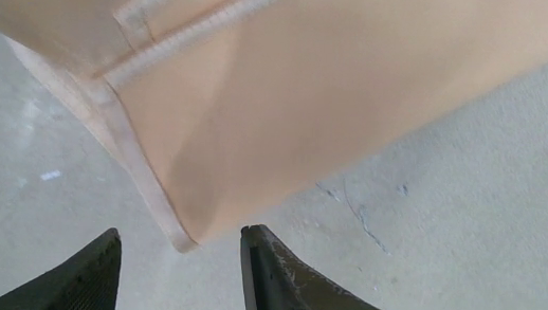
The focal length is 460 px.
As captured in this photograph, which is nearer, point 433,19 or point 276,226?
point 433,19

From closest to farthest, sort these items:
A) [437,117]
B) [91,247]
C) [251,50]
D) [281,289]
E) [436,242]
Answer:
[281,289] → [91,247] → [251,50] → [437,117] → [436,242]

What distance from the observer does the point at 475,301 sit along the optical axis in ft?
0.779

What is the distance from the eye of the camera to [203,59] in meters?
0.175

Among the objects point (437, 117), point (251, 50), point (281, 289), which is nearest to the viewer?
point (281, 289)

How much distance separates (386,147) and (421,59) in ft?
0.124

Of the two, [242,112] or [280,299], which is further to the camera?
[242,112]

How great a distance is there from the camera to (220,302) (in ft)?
0.733

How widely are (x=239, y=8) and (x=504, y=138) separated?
0.405ft

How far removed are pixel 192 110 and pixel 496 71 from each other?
12.0 cm

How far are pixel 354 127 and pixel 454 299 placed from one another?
4.30 inches

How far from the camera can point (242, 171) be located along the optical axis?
0.190 metres

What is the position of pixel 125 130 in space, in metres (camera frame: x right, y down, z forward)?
(-0.062, -0.010, 0.181)

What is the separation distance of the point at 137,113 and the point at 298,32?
71mm

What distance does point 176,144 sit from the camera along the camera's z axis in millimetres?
183

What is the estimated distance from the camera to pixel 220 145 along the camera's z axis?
0.186 m

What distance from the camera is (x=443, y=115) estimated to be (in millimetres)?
197

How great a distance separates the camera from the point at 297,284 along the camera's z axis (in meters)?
0.098

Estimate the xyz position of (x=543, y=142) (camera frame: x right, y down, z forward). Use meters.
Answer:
(0.112, -0.005, 0.207)

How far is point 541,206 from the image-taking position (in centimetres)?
21.9

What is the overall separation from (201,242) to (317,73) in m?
0.086

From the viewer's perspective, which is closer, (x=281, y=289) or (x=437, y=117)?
(x=281, y=289)

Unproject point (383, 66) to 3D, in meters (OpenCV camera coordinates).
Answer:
(0.042, -0.034, 0.184)
